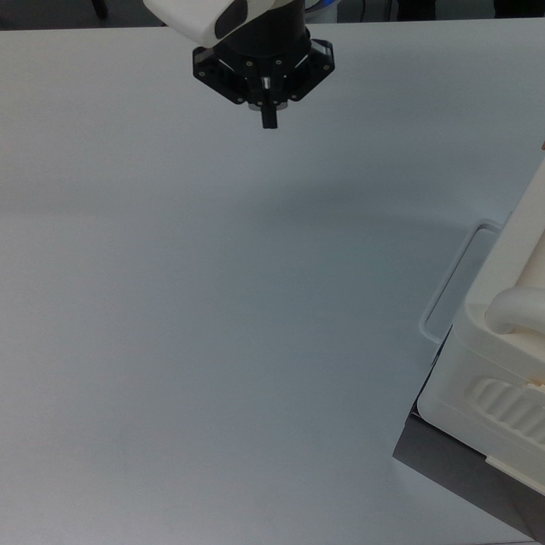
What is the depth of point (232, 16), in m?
0.48
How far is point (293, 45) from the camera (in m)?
0.58
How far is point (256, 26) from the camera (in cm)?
52.4
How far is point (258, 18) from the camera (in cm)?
51.7
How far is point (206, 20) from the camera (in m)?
0.46
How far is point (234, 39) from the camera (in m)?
0.54
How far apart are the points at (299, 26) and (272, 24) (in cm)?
3.4
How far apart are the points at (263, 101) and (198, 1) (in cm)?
17.7
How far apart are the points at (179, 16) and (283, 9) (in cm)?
8.9
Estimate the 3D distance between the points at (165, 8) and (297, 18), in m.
0.12
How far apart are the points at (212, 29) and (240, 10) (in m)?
0.03
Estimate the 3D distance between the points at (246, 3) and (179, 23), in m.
0.05
